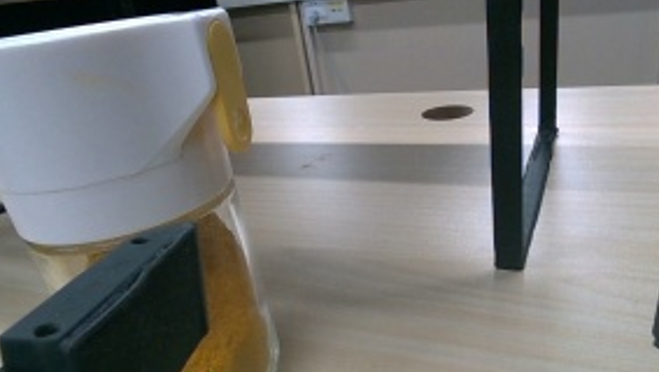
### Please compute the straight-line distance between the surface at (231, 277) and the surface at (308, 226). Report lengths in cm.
Approximately 17.3 centimetres

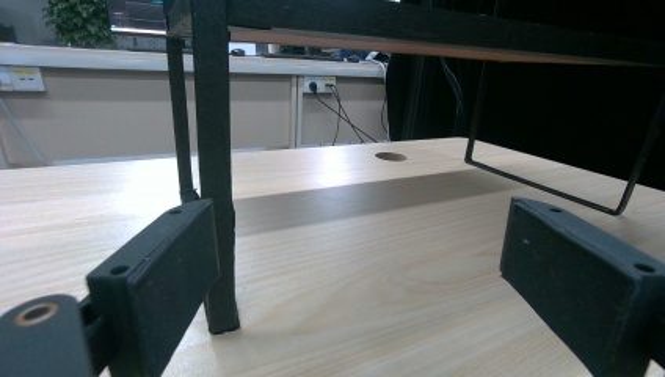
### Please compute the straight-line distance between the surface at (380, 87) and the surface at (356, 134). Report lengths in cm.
Approximately 30.4 centimetres

